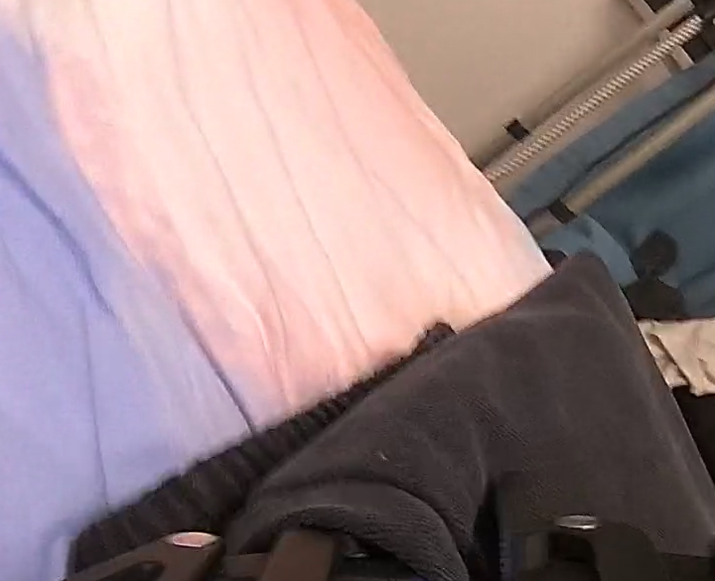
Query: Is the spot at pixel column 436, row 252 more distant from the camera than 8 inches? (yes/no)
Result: Yes
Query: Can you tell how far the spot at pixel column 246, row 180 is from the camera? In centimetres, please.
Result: 31.3
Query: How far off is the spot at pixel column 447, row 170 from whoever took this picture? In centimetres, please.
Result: 45.7
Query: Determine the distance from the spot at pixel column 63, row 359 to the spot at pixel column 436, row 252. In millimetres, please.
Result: 236
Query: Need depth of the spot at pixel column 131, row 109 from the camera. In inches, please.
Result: 11.1
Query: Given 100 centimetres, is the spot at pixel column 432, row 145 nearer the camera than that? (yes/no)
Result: Yes
